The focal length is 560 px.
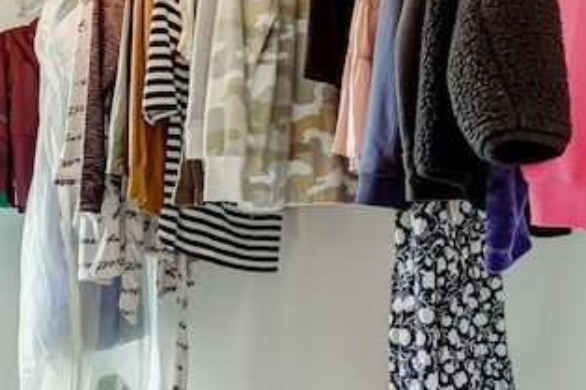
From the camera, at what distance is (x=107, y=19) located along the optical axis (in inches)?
53.9

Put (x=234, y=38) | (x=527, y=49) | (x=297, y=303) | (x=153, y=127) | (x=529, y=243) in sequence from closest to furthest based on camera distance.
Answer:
1. (x=527, y=49)
2. (x=529, y=243)
3. (x=234, y=38)
4. (x=153, y=127)
5. (x=297, y=303)

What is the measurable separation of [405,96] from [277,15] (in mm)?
463

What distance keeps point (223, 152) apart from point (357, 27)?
30 cm

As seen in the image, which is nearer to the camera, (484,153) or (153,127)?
(484,153)

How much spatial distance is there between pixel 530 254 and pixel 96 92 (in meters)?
1.01

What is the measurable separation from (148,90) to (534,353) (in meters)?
0.93

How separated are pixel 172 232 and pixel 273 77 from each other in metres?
0.47

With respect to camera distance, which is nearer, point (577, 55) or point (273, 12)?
point (577, 55)

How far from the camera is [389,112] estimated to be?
2.54ft

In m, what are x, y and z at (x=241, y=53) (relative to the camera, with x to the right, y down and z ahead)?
(-0.10, -0.26, 1.03)

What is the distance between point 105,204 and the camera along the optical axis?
1354 millimetres

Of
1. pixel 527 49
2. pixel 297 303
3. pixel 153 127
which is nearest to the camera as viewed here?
pixel 527 49

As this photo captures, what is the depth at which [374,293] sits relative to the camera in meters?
1.43

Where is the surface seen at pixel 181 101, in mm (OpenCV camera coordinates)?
(-245, -204, 1192)

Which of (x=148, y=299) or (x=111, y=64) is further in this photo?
(x=148, y=299)

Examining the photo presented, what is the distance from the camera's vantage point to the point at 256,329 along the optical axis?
66.7 inches

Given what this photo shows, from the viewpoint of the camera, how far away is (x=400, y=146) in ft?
2.57

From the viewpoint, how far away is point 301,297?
62.4 inches

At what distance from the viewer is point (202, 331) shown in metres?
1.85

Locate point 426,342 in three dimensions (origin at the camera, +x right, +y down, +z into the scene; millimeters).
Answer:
(194, 225, 915)

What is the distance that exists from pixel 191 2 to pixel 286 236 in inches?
28.2

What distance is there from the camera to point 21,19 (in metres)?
2.24
